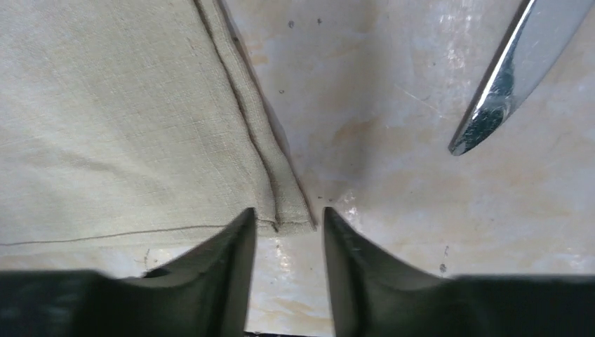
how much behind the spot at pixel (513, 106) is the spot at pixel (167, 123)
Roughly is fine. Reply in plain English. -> 34 millimeters farther.
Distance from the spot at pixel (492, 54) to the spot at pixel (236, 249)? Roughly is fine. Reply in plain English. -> 105 millimeters or so.
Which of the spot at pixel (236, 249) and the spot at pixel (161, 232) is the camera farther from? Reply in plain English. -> It would be the spot at pixel (161, 232).
